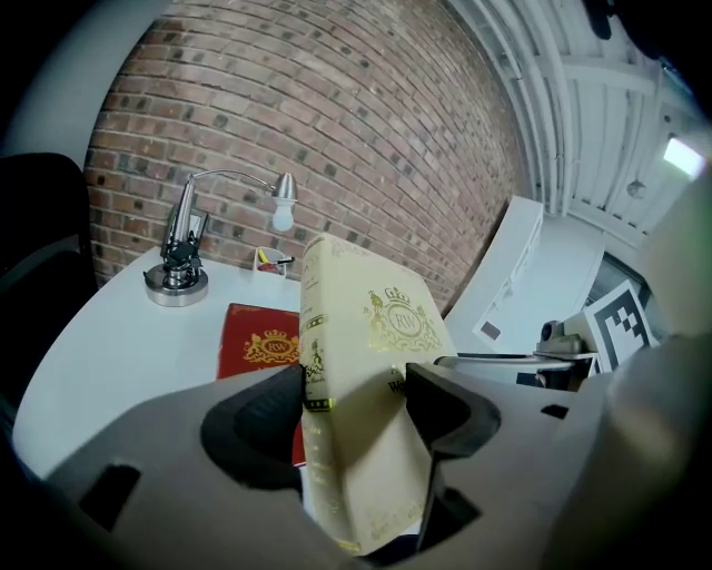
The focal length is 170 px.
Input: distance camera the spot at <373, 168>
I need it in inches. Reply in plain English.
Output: About 20.6 inches.
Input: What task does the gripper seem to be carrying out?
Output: Picking up or placing a book
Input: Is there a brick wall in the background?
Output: Yes, there is
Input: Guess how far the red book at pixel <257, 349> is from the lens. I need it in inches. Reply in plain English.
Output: About 8.7 inches.
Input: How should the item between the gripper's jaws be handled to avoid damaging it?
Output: Grip it firmly but gently, keeping it closed
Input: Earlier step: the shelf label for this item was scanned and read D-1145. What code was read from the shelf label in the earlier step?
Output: The shelf label read D-1145.
